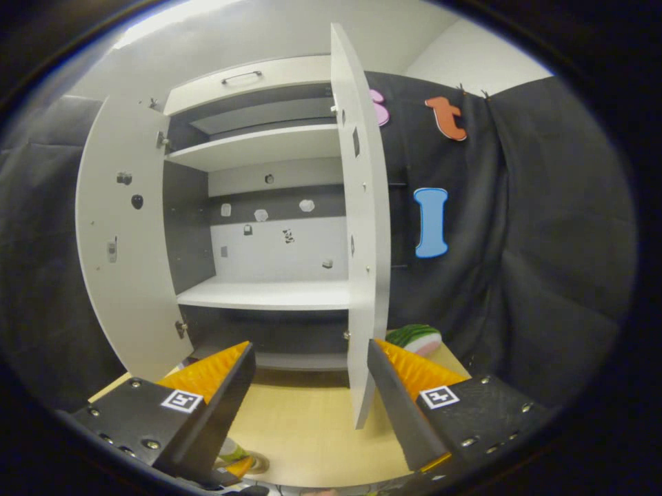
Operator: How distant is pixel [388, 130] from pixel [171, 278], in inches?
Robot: About 37.2 in.
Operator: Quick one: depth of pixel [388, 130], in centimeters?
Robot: About 74.1 cm.
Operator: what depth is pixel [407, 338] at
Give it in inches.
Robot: About 25.9 in.
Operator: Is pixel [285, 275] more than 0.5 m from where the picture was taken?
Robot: Yes.
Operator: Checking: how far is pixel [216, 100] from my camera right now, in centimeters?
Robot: About 40.7 cm.
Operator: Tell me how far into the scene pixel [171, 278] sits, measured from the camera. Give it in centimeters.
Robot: About 48.5 cm.
